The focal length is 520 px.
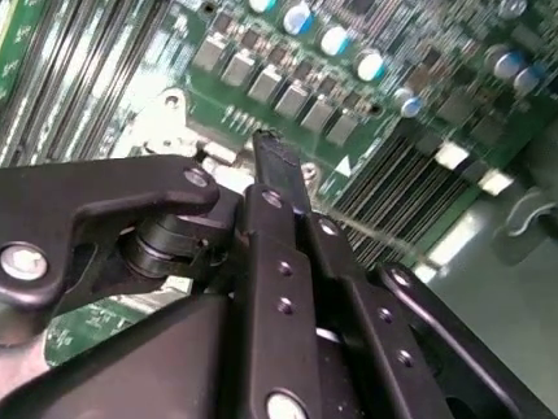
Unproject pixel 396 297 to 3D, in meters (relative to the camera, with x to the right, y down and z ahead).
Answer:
(0.026, 0.020, 0.121)

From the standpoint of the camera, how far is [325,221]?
0.439 feet

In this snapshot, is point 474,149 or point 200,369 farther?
point 474,149

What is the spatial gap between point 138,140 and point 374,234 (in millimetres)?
98

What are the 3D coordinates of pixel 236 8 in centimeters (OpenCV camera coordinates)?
(-1.3, -6.3, 15.8)

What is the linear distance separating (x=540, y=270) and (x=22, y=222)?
0.532 ft

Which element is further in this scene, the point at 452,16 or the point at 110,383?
the point at 452,16

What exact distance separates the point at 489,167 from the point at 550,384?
6.8cm

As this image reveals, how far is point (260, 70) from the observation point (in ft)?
0.541

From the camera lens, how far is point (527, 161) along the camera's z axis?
0.198 metres

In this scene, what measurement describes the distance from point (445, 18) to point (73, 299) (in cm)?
14.1

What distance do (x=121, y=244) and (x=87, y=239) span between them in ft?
0.059

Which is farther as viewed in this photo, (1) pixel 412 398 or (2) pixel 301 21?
(2) pixel 301 21

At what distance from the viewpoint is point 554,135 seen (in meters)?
0.189

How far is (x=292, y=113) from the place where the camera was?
0.563 ft

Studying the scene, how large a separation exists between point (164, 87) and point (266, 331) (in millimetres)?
115

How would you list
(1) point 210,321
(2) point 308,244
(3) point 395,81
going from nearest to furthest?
(1) point 210,321 < (2) point 308,244 < (3) point 395,81

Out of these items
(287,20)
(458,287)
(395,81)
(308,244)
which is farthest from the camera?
(458,287)

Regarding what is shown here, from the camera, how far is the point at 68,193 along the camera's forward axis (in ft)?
0.282

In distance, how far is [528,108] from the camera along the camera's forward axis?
0.188 m

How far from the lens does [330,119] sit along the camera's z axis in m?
0.179

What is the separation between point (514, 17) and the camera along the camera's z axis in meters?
0.170

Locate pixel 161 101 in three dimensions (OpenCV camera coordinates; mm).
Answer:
(-40, -36, 170)
